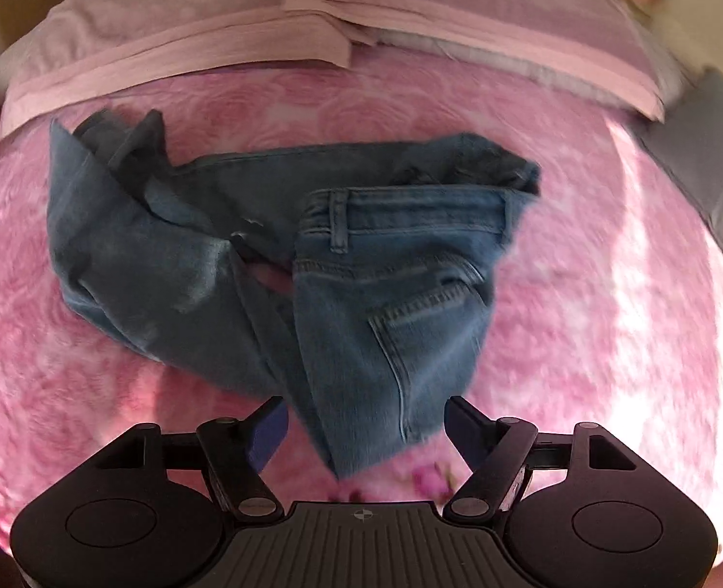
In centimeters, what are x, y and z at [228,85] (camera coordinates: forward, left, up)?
(52.2, 22.8, 36.3)

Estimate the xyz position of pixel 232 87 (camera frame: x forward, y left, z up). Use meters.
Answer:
(0.520, 0.220, 0.356)

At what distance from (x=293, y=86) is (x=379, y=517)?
622 millimetres

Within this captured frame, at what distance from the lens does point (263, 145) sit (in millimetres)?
464

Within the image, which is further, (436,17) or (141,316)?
(436,17)

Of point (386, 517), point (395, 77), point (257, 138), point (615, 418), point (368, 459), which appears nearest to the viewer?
point (386, 517)

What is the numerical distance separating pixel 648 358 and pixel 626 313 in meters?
0.070

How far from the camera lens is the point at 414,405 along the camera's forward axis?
290 millimetres

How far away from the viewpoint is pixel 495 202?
318 millimetres

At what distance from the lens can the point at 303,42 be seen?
50.0cm

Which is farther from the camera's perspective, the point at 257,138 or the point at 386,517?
the point at 257,138

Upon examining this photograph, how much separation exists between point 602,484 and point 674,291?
0.595 meters

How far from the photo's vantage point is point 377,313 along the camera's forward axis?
0.298 metres

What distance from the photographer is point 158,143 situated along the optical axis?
38.1 cm

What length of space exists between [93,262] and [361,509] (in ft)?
1.295

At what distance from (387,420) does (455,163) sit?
0.304 meters

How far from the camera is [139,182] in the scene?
1.188 feet

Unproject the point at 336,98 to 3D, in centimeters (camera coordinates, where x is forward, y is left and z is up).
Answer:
(52.3, 4.0, 31.6)

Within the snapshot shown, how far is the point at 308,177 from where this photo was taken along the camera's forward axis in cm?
43.9

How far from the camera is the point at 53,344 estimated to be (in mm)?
297

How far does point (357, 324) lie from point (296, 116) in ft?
1.208

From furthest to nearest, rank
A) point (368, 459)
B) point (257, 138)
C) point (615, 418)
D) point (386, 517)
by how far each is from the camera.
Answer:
1. point (257, 138)
2. point (615, 418)
3. point (368, 459)
4. point (386, 517)
